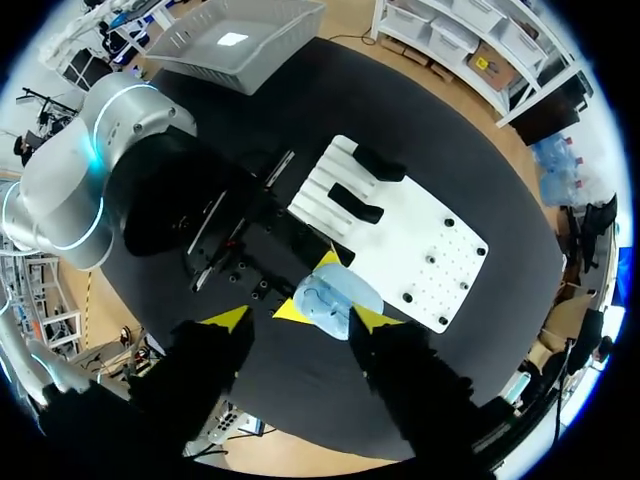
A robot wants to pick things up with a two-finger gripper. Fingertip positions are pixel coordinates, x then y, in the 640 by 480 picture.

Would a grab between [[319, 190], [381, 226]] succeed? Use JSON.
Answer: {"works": true}

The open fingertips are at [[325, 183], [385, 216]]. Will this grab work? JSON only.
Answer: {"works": true}

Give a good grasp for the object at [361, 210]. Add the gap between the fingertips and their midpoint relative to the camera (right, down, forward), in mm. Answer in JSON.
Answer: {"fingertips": [[326, 182], [376, 231]], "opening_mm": 87, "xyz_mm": [54, -33, 255]}

